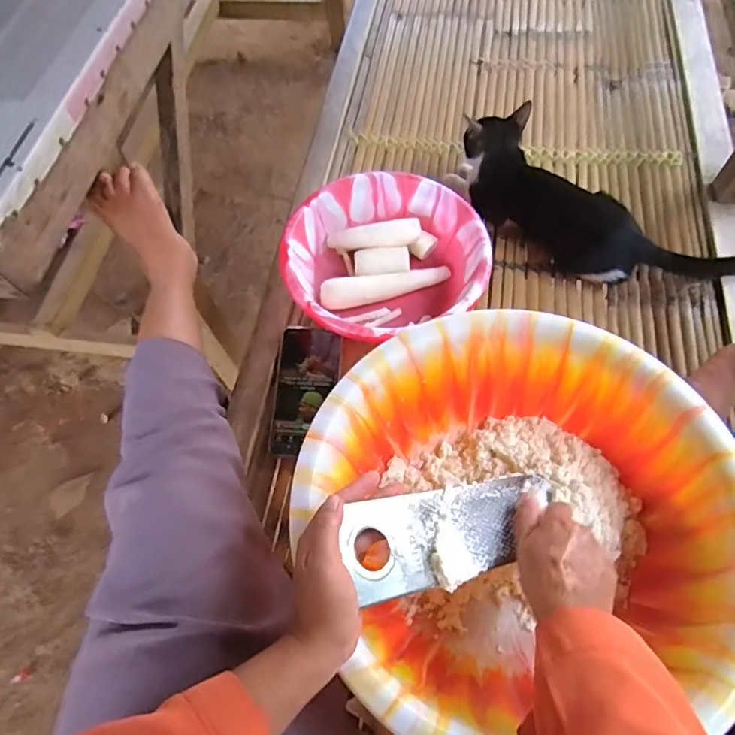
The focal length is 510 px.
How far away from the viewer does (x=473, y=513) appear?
0.46 meters

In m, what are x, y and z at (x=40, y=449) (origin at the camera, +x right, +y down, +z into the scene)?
(-0.773, 0.194, 1.213)

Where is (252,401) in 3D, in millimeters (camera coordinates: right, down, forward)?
(-141, 42, 630)

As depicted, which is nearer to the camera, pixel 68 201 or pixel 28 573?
pixel 68 201

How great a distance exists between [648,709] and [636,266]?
21.84 inches

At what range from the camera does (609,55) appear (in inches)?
36.49

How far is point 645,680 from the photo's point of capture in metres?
0.34

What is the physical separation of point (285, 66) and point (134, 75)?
1.34 meters

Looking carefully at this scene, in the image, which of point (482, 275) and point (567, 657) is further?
point (482, 275)

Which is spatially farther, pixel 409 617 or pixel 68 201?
pixel 68 201

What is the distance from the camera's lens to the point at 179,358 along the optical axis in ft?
1.90

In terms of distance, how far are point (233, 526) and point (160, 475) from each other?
0.276 ft

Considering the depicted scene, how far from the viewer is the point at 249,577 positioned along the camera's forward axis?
465mm

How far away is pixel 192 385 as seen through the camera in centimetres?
58.9

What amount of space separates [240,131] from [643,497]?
62.35 inches

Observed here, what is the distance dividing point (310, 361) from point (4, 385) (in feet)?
3.55

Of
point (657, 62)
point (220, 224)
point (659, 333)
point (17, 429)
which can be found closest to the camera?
point (659, 333)

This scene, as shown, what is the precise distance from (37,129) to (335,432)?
0.44 meters

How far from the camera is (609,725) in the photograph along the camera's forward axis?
12.18 inches

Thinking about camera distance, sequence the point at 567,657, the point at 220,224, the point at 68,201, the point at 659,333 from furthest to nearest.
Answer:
the point at 220,224 > the point at 659,333 > the point at 68,201 > the point at 567,657

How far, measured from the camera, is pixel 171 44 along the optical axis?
0.73 m

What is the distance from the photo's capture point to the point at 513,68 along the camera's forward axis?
926 millimetres

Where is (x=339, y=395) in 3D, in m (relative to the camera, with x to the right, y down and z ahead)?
(-0.027, 0.027, 0.496)
